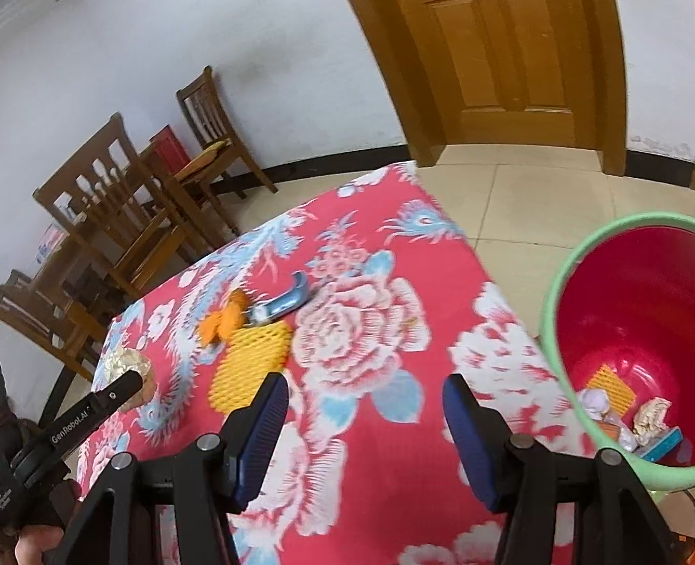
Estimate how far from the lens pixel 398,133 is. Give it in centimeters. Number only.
136.9

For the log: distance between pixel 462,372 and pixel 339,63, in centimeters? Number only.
144.1

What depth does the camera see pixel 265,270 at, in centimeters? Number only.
35.8

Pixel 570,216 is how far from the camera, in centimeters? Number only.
89.6

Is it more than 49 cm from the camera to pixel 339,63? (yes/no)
yes

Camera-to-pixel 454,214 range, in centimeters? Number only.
113.4

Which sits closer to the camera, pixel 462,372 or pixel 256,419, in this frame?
pixel 256,419

